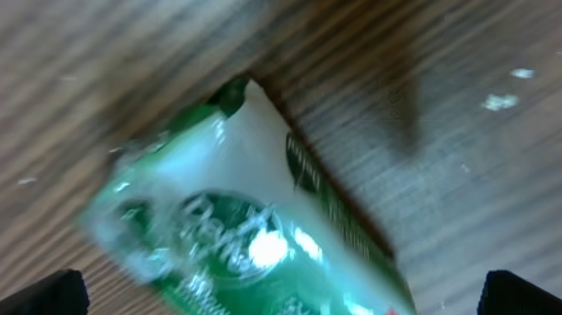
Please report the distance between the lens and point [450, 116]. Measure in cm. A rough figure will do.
Around 12 centimeters.

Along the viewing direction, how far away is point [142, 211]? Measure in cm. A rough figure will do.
Around 10 centimeters.

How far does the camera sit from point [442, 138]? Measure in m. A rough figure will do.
Around 0.12 meters.

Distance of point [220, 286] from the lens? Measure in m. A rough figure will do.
Around 0.11 meters.

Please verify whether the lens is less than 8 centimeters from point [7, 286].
No.

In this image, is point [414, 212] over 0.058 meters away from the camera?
Yes.

